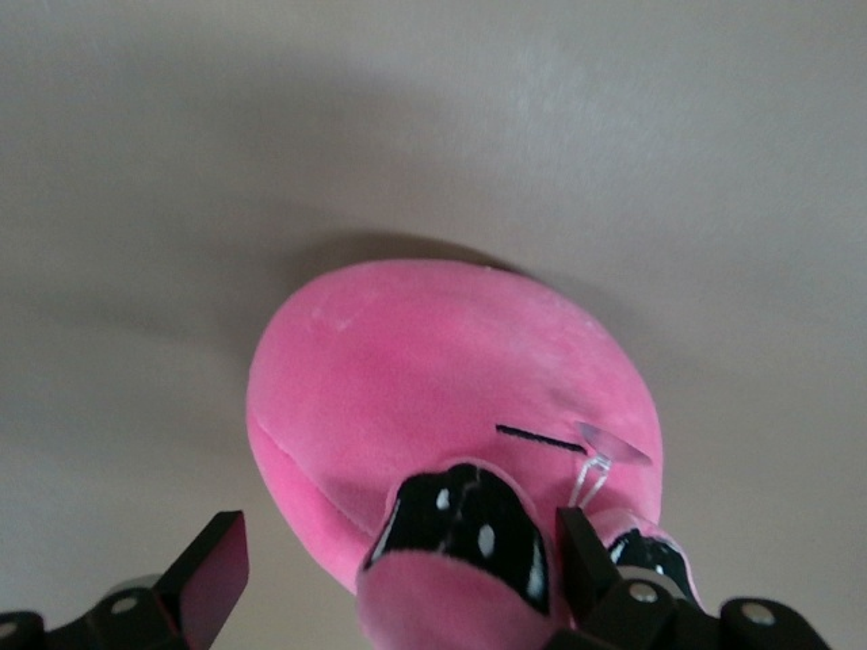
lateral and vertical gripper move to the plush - right by 11 millimeters, up by 31 millimeters
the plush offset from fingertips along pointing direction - 24 millimeters
